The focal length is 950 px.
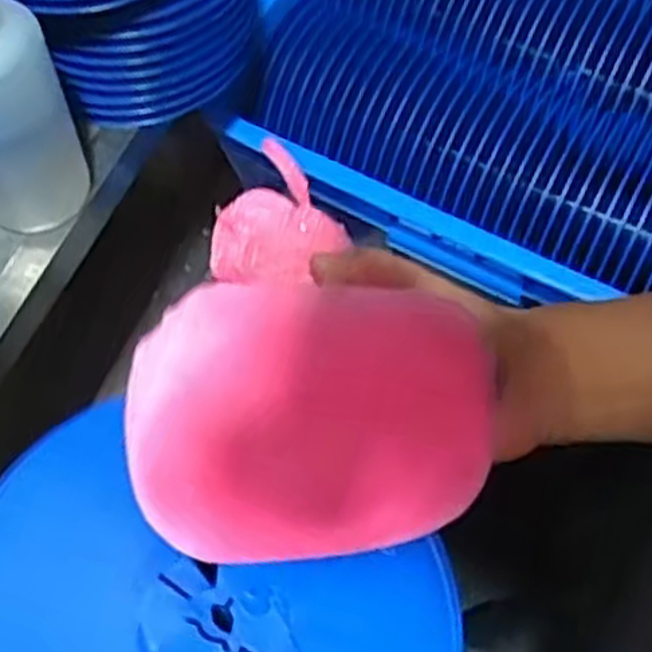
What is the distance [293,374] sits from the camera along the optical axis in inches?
11.30

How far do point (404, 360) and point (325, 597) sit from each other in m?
0.097

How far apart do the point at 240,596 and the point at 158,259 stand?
73.8 centimetres

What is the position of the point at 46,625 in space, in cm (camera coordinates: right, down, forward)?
(-9.3, 10.0, 31.6)

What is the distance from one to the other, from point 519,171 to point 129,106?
31.7cm

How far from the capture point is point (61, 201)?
587 millimetres

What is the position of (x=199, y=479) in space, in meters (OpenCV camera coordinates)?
(-0.040, 0.048, 0.296)

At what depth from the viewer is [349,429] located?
0.304 m

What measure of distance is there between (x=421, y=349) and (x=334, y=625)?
0.108 metres

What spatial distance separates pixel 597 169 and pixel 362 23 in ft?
0.717

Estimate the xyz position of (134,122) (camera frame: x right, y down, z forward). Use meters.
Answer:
(-0.129, -0.137, 0.634)

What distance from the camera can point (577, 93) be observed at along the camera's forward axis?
2.510 feet

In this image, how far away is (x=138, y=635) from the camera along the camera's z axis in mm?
324

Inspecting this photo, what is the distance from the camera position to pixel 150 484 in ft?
0.976

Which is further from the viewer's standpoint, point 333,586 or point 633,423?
point 633,423

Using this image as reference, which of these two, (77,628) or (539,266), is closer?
(77,628)

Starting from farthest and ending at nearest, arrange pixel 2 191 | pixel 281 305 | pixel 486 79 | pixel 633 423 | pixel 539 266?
pixel 486 79, pixel 539 266, pixel 2 191, pixel 633 423, pixel 281 305

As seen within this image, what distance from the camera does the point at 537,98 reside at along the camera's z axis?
0.749 m

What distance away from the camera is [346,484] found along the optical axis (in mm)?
315

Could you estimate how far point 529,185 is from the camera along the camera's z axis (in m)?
0.760

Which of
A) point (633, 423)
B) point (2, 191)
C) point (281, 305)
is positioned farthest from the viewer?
point (2, 191)

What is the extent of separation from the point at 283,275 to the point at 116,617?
0.436 ft

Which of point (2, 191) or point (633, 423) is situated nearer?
point (633, 423)
